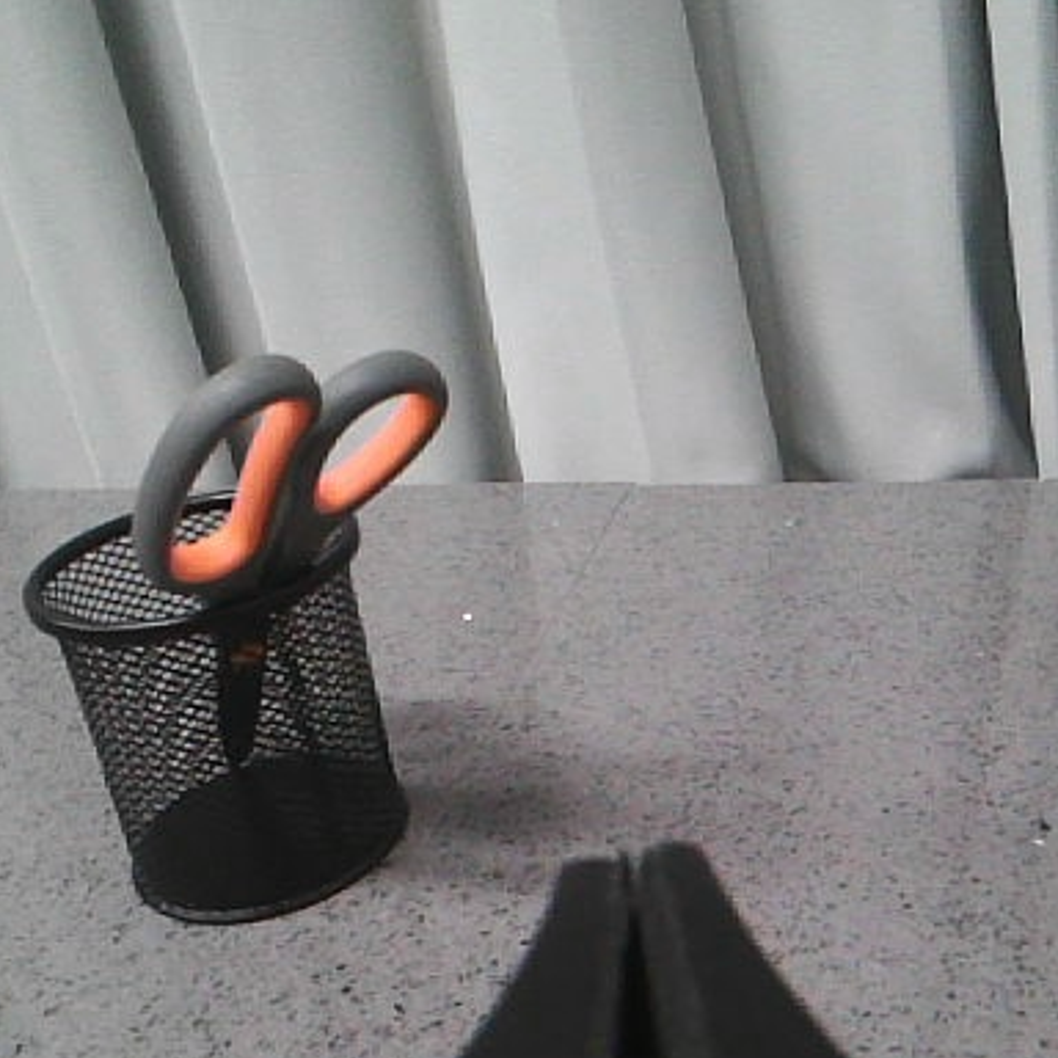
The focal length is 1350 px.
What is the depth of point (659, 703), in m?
0.461
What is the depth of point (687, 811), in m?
0.404
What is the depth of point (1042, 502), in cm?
56.8
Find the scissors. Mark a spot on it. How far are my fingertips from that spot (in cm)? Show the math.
Where the fingertips would meet: pixel (646, 952), depth ≈ 11.7 cm
Scissors: pixel (293, 502), depth ≈ 32.4 cm
Forward = object depth - fingertip depth = 32.4 - 11.7 = 20.7 cm
Right of the fingertips ≈ -8.3 cm
Down from the fingertips ≈ -5.2 cm
Total distance = √(forward² + right² + down²) = √(20.7² + (-8.3)² + (-5.2)²) = 22.9 cm
